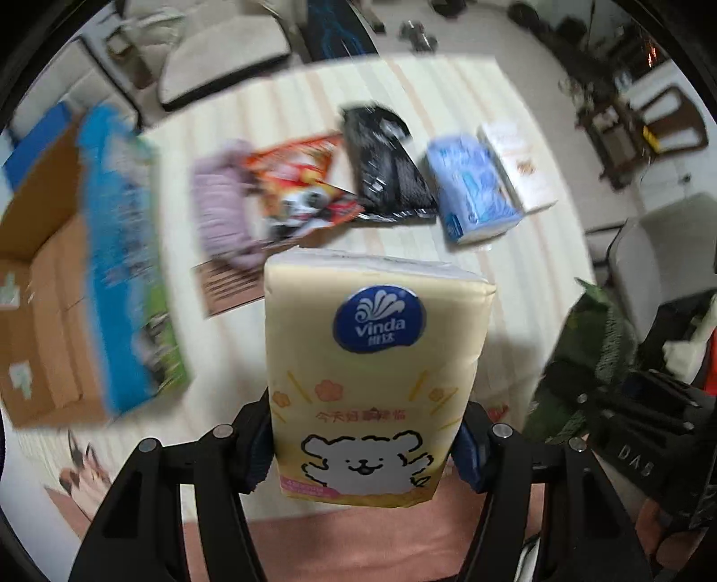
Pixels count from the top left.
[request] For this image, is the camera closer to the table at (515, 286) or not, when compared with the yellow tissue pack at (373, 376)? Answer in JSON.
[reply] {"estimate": false}
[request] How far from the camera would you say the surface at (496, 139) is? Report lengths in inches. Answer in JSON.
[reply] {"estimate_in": 8.9}
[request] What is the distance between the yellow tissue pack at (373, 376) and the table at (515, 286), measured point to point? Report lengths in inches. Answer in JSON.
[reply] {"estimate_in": 8.5}
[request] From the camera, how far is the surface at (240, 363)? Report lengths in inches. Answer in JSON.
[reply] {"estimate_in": 8.3}
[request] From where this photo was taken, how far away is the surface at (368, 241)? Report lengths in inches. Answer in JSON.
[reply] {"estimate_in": 8.6}
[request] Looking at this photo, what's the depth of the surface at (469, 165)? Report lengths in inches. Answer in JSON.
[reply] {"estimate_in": 8.0}
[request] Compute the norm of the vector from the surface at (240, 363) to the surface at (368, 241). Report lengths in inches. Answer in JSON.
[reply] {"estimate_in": 5.8}
